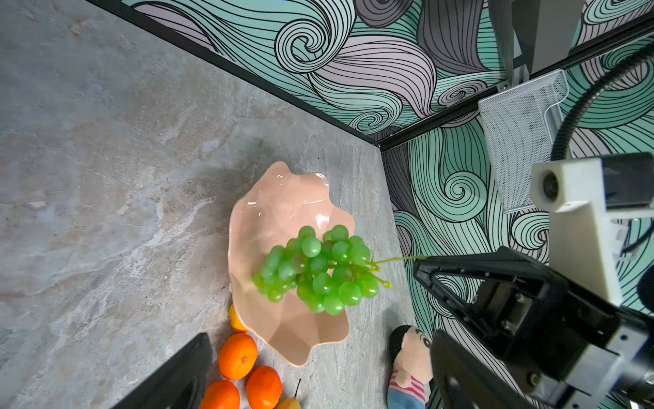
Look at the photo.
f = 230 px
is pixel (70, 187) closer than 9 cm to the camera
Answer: nope
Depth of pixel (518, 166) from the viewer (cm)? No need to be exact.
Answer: around 55 cm
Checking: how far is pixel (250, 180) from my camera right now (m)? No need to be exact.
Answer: around 0.35 m
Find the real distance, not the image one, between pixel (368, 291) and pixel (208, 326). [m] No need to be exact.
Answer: around 0.19 m
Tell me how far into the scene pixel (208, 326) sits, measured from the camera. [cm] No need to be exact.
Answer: around 26 cm
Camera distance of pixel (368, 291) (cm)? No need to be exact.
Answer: around 20 cm
